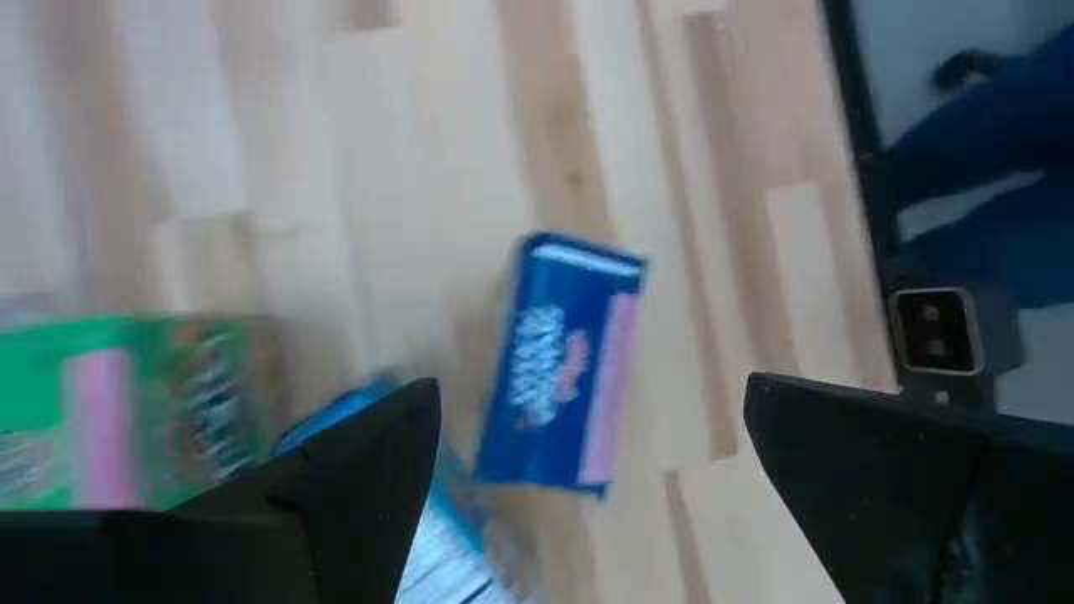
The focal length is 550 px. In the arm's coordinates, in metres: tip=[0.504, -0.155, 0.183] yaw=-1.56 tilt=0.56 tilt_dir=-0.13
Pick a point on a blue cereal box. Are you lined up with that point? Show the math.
Blue cereal box: pixel (563, 368)
Where the gripper would land: (563, 407)
Error right in the picture ≈ 0.000 m
Error up in the picture ≈ 0.011 m
Picture right, in the arm's axes = (cos(yaw), sin(yaw)) = (cos(-1.56), sin(-1.56)) = (0.011, -1.000)
Picture up, in the arm's axes = (-sin(yaw), cos(yaw)) = (1.000, 0.011)
Move = error right × picture right + error up × picture up = 0.000 × (0.011, -1.000) + 0.011 × (1.000, 0.011) = (0.011, 0.000) m
Target = tip + move = (0.504, -0.155) + (0.011, 0.000) = (0.515, -0.155) m
Distance to move = √(0.011² + 0.000²) = 0.011 m
Lined up (within 0.02 m)? 0.011 < 0.02, so yes
